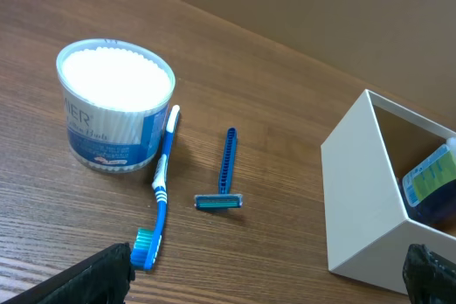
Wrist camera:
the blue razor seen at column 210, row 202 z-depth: 256 millimeters.
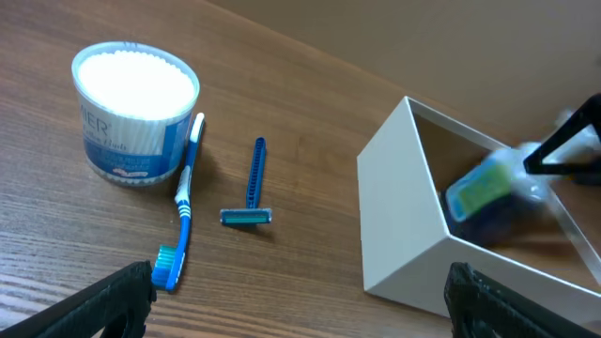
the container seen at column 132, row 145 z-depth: 213 millimeters.
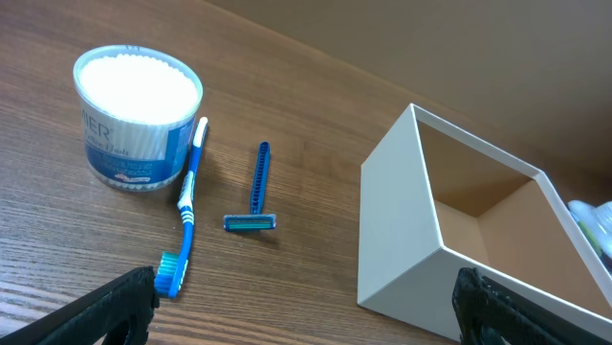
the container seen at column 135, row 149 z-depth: 214 millimeters.
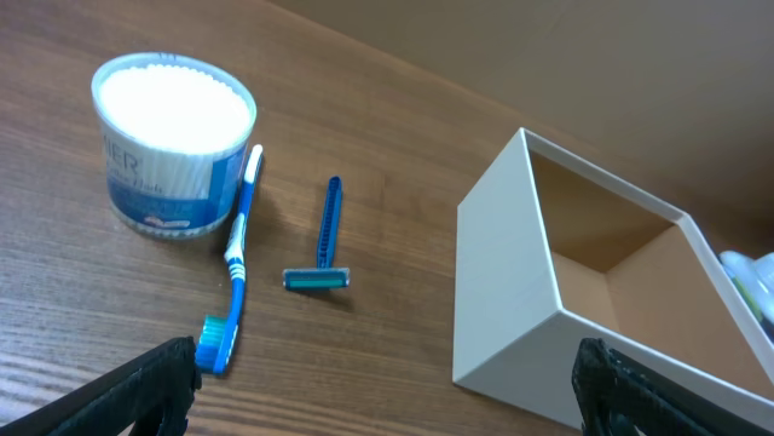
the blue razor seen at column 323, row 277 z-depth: 257 millimeters.
